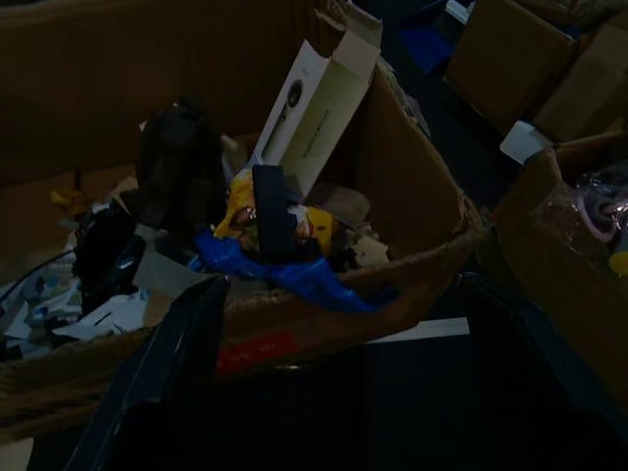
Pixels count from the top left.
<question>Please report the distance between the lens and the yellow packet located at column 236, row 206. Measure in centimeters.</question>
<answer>32.9 centimeters</answer>
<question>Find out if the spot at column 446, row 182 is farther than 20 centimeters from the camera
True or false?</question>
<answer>true</answer>
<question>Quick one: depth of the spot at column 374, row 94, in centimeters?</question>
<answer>31.3 centimeters</answer>
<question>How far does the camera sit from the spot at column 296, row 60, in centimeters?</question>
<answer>37.2 centimeters</answer>
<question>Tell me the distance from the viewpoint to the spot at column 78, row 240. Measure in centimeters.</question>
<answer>34.4 centimeters</answer>
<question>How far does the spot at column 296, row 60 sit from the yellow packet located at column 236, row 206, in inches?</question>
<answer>6.0 inches</answer>
